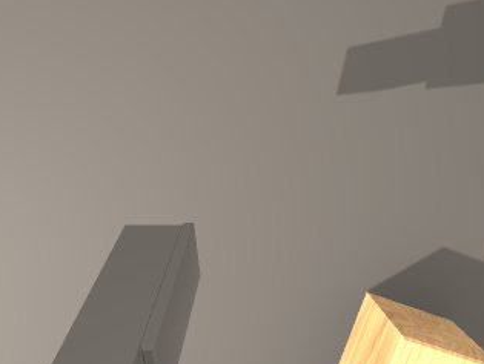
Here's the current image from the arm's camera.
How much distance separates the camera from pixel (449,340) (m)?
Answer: about 0.164 m
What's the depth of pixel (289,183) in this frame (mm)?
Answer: about 173 mm
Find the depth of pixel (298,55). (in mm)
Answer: about 164 mm
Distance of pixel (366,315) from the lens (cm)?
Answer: about 17.8 cm
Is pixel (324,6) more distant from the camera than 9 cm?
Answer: yes
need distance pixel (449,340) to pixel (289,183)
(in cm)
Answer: about 8.0 cm
